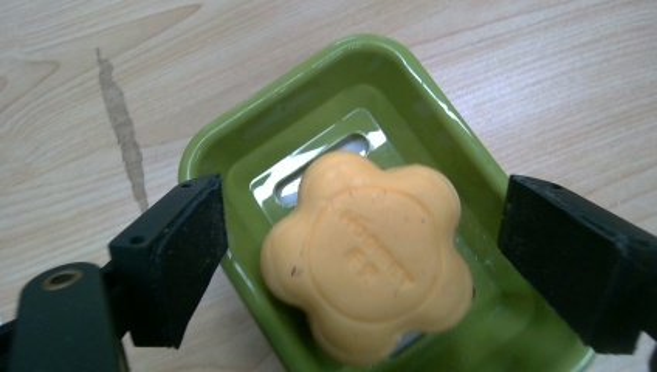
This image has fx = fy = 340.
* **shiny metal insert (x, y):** (288, 171)
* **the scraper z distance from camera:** not found
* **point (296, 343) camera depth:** 10.8 centimetres
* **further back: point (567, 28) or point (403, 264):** point (567, 28)
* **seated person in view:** no
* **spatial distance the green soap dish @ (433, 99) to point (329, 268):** 6.4 centimetres
